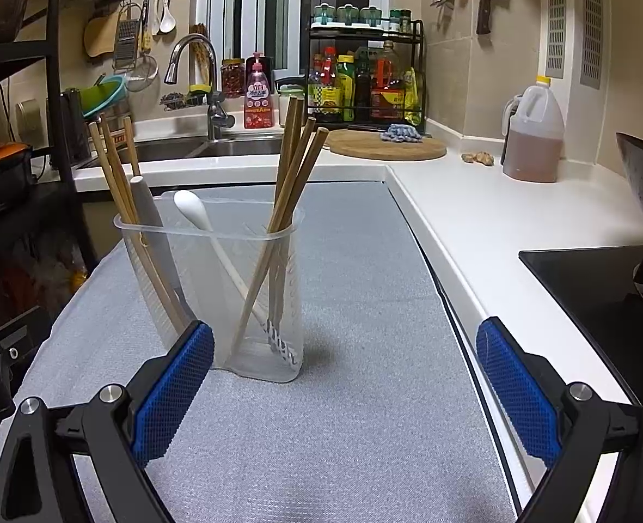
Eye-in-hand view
<question>Find the distance between the round wooden board at [389, 145] and the camera.</question>
<answer>78.6 centimetres.</answer>
<question>camera to the oil jug at [534, 136] longer than camera to pixel [597, 381]?</question>
<answer>Yes.</answer>
<question>distance camera pixel [527, 266]</question>
<answer>34.0 centimetres.</answer>
<question>How far back from the lens is the white spoon at [197, 207]?</question>
<answer>24.5 centimetres.</answer>
<question>Tell me how far into the scene pixel [604, 120] sits, measured from the camera.</question>
<answer>56.8 centimetres.</answer>
